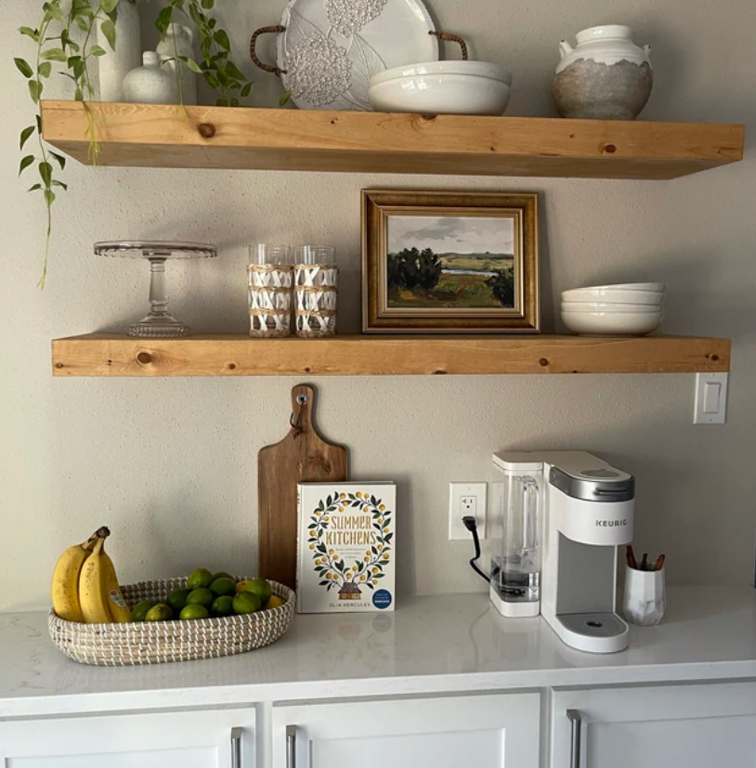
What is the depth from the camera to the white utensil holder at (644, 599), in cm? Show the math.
Opposite edges: (644, 570), (644, 626)
Real size across the view ≈ 11.2 cm
Size in pixels = 626 - 570 = 56 px
Focal length ≈ 790 px
Distance from the camera = focal length * real size / size in pixels = 790 * 11.2 / 56 = 158.0 cm
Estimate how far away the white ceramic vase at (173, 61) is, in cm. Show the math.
Opposite edges: (176, 22), (182, 103)
Real size across the view ≈ 15.5 cm
Size in pixels = sqrt((182 - 176)^2 + (103 - 22)^2) = 81 px
Distance from the camera = focal length * real size / size in pixels = 790 * 15.5 / 81 = 151.2 cm
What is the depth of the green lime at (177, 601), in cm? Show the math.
Opposite edges: (188, 589), (172, 611)
Real size across the view ≈ 5.2 cm
Size in pixels = sqrt((188 - 172)^2 + (611 - 589)^2) = 27 px
Distance from the camera = focal length * real size / size in pixels = 790 * 5.2 / 27 = 152.1 cm
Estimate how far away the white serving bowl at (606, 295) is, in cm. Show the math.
Opposite edges: (561, 294), (663, 293)
Real size across the view ≈ 19.8 cm
Size in pixels = sqrt((663 - 561)^2 + (294 - 293)^2) = 102 px
Distance from the camera = focal length * real size / size in pixels = 790 * 19.8 / 102 = 153.4 cm
